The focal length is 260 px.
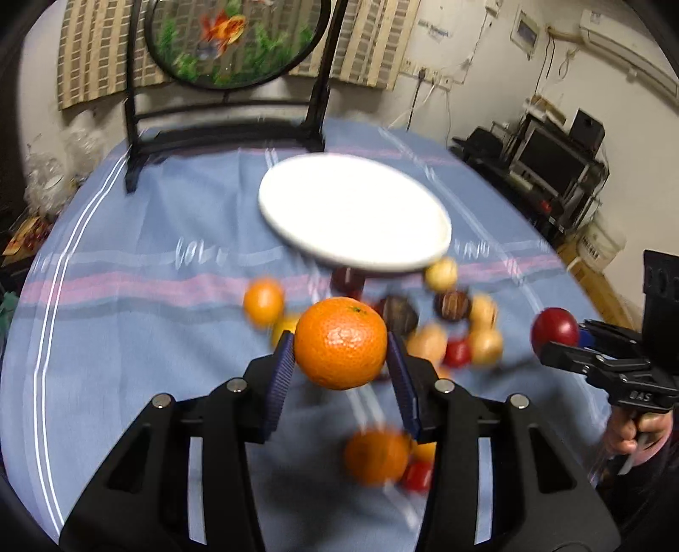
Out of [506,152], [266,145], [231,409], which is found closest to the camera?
[231,409]

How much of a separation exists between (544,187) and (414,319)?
1.520m

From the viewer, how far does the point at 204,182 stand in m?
0.325

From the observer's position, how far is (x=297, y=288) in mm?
245

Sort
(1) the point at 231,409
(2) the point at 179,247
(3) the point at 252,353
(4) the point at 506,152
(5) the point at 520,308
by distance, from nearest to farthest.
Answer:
1. (1) the point at 231,409
2. (3) the point at 252,353
3. (2) the point at 179,247
4. (5) the point at 520,308
5. (4) the point at 506,152

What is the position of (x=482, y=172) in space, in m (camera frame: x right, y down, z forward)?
(0.735, -0.495, 1.128)

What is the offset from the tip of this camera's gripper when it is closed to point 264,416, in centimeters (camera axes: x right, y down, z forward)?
(-2.1, 0.8, -6.6)

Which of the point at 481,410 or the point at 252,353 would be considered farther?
the point at 252,353

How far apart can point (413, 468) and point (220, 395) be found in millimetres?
150

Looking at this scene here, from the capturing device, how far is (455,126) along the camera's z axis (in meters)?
1.216

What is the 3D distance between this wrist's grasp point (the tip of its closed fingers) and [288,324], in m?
0.071

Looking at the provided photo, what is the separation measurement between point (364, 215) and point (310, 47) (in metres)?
0.310

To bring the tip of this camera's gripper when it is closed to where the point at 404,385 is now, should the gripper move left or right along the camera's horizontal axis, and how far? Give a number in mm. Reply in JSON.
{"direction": "right", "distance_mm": 22}

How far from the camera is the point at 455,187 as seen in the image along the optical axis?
1.577ft

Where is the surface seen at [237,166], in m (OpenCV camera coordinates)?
(-0.163, -0.163, 0.372)

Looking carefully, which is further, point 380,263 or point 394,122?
point 394,122

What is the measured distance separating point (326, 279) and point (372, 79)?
38.40 inches

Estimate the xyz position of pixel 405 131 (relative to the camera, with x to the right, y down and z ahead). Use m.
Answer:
(0.195, -0.404, 0.673)

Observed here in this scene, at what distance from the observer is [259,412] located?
65mm

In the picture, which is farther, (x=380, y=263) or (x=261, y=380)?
(x=380, y=263)

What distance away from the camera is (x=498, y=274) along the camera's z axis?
12.85 inches

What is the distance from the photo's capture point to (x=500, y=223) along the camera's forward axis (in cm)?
43.7

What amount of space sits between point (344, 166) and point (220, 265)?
263 millimetres

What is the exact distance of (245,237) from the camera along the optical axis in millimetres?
273

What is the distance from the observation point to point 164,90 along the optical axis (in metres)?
0.664

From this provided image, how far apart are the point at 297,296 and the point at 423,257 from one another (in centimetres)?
13.4

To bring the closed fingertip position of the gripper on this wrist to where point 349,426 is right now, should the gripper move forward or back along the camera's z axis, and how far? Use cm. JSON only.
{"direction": "forward", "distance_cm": 3.7}
